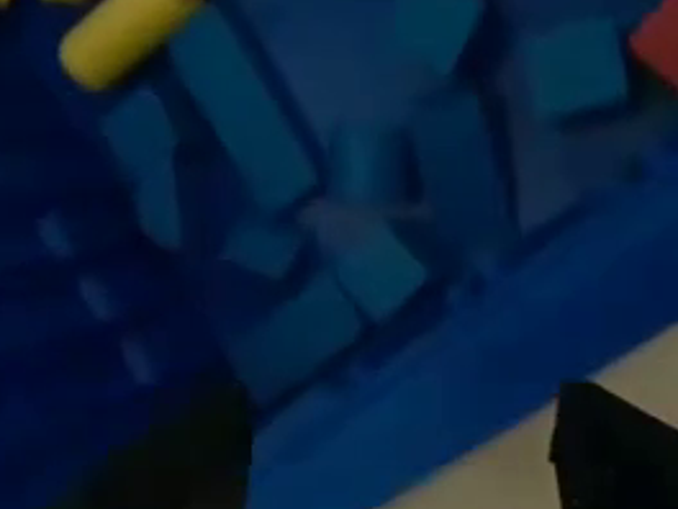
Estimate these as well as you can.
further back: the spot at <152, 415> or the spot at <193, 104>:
spot at <193, 104>
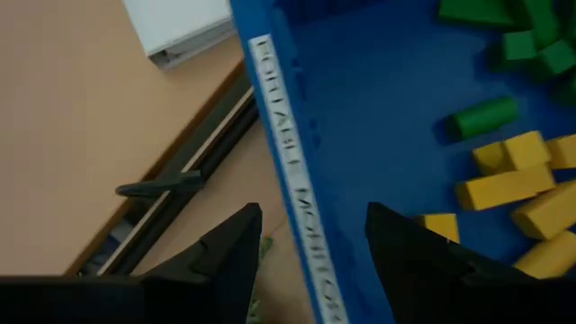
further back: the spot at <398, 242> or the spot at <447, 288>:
spot at <398, 242>
